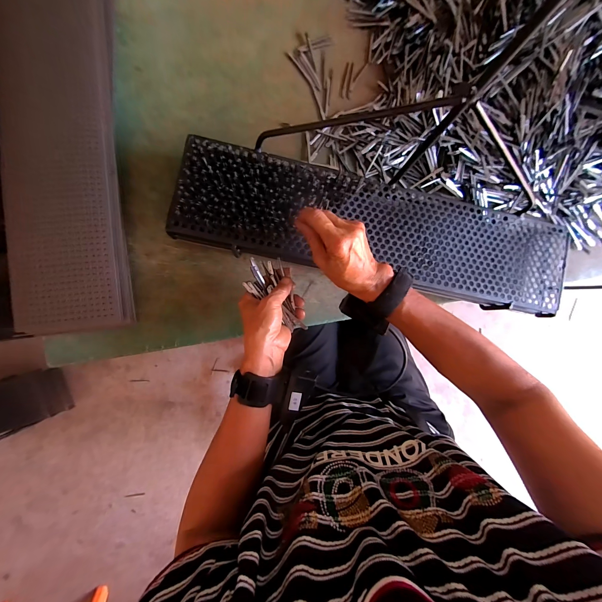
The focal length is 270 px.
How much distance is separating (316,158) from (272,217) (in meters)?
0.17

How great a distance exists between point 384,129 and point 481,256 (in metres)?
0.26

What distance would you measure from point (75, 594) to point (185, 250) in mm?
1210

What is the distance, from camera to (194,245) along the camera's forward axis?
1.443ft

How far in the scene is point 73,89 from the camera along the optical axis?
15.25 inches

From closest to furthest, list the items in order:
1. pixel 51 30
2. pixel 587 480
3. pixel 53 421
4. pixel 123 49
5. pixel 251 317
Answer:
pixel 587 480 < pixel 251 317 < pixel 51 30 < pixel 123 49 < pixel 53 421

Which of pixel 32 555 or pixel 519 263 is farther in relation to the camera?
pixel 32 555

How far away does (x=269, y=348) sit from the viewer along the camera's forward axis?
318 mm

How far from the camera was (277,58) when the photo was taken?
0.47 meters

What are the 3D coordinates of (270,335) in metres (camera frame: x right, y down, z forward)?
(-0.035, 0.040, 0.318)

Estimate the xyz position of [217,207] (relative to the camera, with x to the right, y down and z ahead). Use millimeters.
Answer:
(-113, -126, 368)

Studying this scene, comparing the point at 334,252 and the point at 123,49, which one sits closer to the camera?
the point at 334,252

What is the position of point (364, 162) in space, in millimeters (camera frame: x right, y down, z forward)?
(109, -237, 467)

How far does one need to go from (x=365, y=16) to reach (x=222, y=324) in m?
0.59

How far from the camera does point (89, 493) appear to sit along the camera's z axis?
885mm

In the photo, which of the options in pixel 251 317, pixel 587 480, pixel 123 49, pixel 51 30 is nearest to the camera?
pixel 587 480

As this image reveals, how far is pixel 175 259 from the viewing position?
43.6cm

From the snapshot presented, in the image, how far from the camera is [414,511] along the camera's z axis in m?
0.22

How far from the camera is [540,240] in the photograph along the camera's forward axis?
42.6 cm

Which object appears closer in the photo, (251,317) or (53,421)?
(251,317)

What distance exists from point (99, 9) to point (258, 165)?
0.35 m

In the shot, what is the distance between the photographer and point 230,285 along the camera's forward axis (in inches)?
17.37

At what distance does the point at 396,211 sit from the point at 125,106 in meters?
0.46
